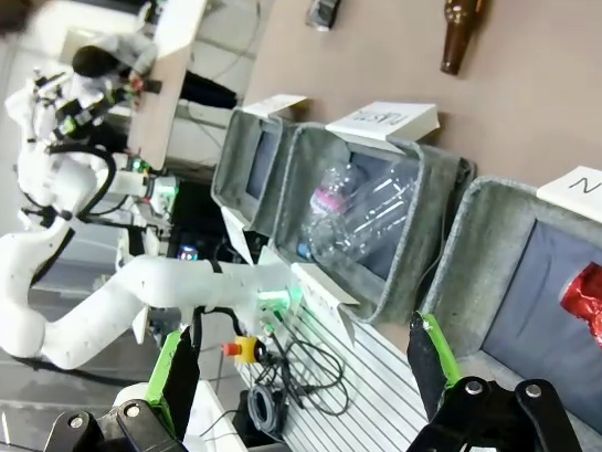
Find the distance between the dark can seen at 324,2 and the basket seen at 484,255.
roughly 23.5 inches

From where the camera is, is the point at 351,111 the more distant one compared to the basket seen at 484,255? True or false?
True.

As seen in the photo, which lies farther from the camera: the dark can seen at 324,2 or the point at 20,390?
The point at 20,390, I'd say.

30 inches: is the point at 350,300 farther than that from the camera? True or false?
False.

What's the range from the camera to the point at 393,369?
It's about 27.2 inches away.

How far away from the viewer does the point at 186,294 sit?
Its depth is about 32.9 inches.

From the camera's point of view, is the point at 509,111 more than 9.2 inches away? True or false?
True.

